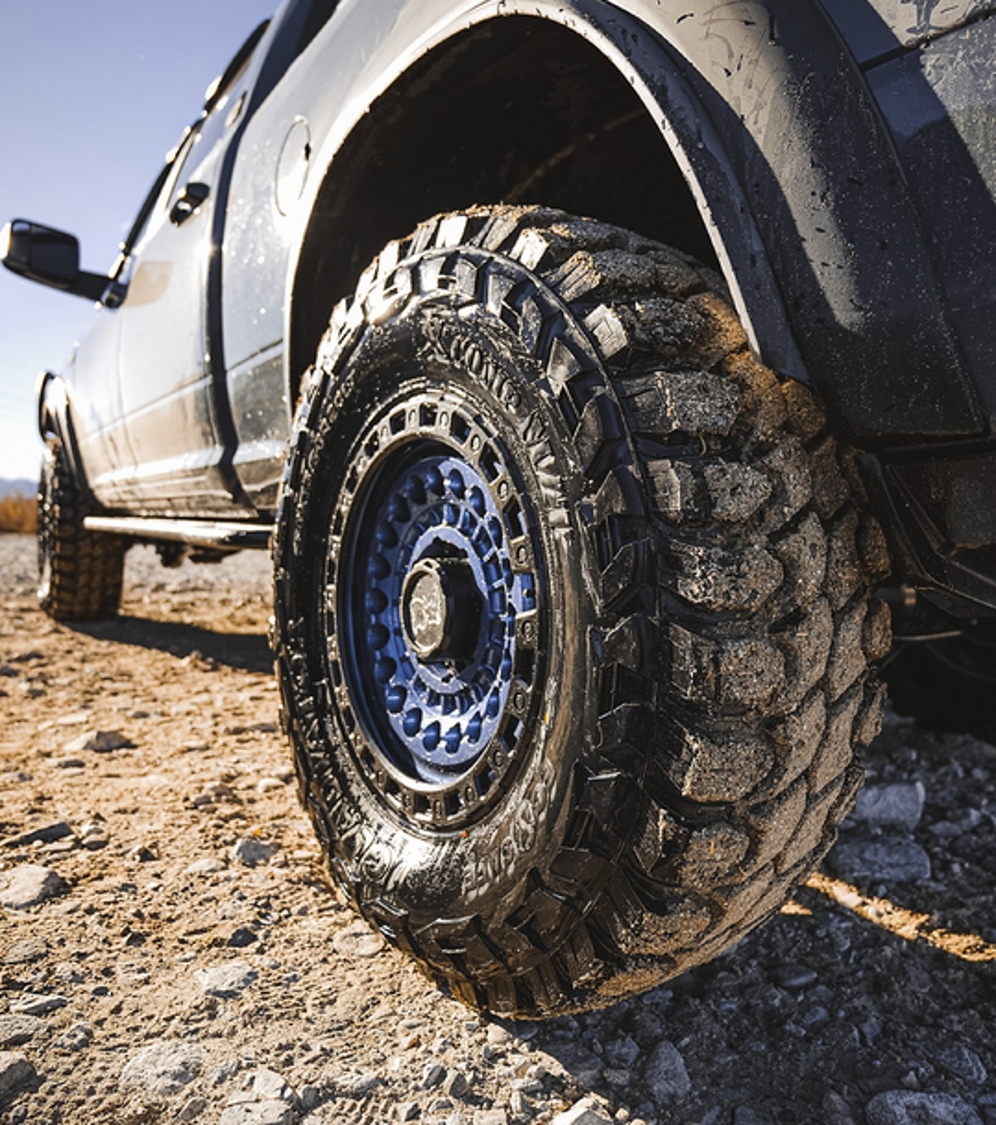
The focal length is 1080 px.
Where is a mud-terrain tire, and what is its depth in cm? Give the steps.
Position in the image: (568, 614)
Endpoints: (518, 209), (607, 1002)
Span in the image = sqrt((607 - 518)^2 + (1002 - 209)^2) = 798 px
Actual span: about 70.9 cm
Distance from the camera = focal length * actual span / span in the image = 1080 * 70.9 / 798 = 96.0 cm
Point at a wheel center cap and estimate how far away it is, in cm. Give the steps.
Position in the image: (440, 608)
Endpoints: (437, 560), (444, 656)
Span in the image = sqrt((444 - 437)^2 + (656 - 560)^2) = 96 px
Actual span: about 10.0 cm
Distance from the camera = focal length * actual span / span in the image = 1080 * 10.0 / 96 = 112.5 cm
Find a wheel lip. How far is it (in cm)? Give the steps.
Position in the image: (523, 560)
Endpoints: (420, 375), (442, 826)
Span in the image = sqrt((442 - 420)^2 + (826 - 375)^2) = 452 px
Actual span: about 45.2 cm
Distance from the camera = focal length * actual span / span in the image = 1080 * 45.2 / 452 = 108.0 cm
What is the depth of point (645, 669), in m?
0.897
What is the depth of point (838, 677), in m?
0.935
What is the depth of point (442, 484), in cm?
120.0
